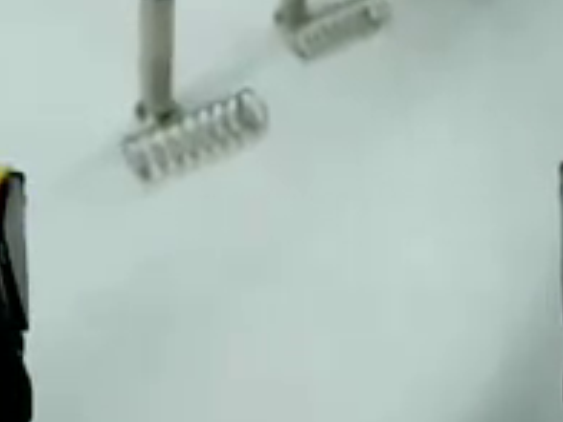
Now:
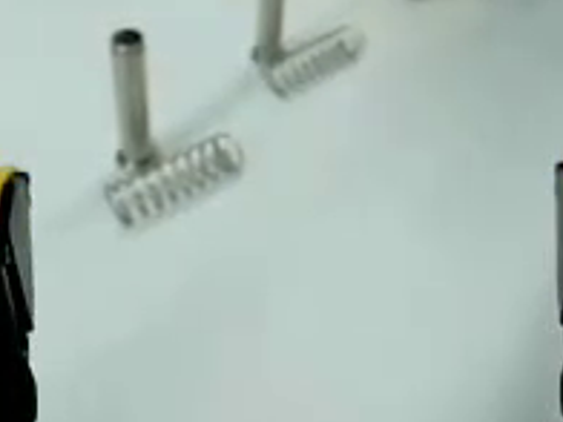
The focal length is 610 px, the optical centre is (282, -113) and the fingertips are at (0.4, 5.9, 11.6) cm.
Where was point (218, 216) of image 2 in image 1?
[237, 175]
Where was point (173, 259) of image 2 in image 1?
[191, 216]
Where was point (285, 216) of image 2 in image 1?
[300, 182]
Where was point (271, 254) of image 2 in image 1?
[291, 214]
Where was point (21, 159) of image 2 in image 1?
[20, 150]
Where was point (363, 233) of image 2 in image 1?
[383, 198]
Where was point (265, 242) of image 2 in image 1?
[285, 202]
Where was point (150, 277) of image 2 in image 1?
[167, 233]
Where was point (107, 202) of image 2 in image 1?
[125, 155]
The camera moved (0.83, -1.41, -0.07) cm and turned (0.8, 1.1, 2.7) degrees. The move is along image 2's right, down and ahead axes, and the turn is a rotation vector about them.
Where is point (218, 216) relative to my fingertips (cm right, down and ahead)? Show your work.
Match in image 1: (237, 175)
Lens distortion: too large to triangulate
Estimated depth ≈ 19.1 cm
Right of the camera ≈ -2.2 cm
Down from the camera ≈ 11.5 cm
From the fingertips = (right, down, depth) - fingertips = (-2.2, 11.5, 19.1) - (0.4, 5.9, 11.6) = (-2.6, 5.6, 7.5) cm
Between the fingers? no
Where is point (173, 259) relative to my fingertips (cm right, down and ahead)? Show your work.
Match in image 1: (191, 216)
Lens distortion: too large to triangulate
Estimated depth ≈ 17.1 cm
Right of the camera ≈ -3.6 cm
Down from the camera ≈ 12.2 cm
From the fingertips = (right, down, depth) - fingertips = (-3.6, 12.2, 17.1) - (0.4, 5.9, 11.6) = (-4.0, 6.3, 5.5) cm
Between the fingers? no
